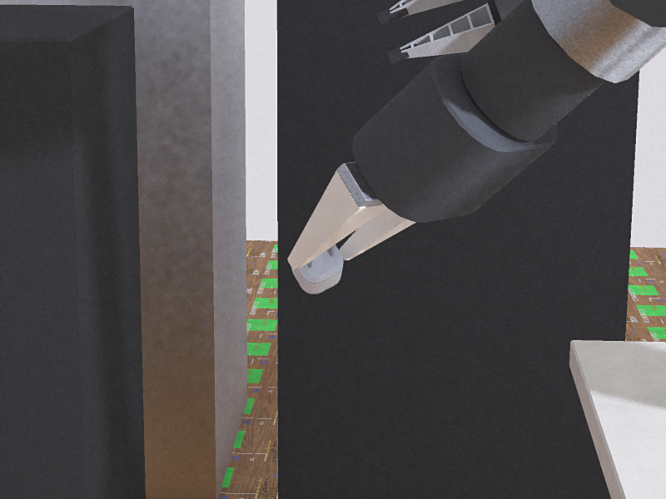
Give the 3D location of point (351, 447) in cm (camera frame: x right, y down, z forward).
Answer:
(3.0, 32.0, 253.8)

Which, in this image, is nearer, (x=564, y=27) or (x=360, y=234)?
(x=564, y=27)

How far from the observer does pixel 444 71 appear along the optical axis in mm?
714

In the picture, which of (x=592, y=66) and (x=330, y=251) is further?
(x=330, y=251)

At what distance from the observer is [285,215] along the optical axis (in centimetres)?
245.1

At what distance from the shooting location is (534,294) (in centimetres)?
246.2

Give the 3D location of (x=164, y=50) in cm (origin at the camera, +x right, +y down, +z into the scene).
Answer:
(-32.4, -38.3, 301.2)

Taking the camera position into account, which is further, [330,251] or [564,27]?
[330,251]

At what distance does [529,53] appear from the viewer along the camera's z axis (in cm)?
69.0

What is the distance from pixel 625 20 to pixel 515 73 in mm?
58

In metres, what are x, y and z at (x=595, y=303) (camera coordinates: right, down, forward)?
(0.412, 0.086, 2.461)

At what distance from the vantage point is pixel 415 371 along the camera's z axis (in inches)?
98.49

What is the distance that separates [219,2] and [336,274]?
2.39 metres

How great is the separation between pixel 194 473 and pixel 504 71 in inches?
102.41

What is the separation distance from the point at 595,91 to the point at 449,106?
5.664 ft

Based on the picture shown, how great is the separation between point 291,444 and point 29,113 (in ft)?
2.88

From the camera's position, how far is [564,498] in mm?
2541

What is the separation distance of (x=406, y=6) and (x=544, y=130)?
0.61 metres

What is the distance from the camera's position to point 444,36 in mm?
1276

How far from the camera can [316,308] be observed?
2484 millimetres

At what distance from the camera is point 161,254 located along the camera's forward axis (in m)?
3.11
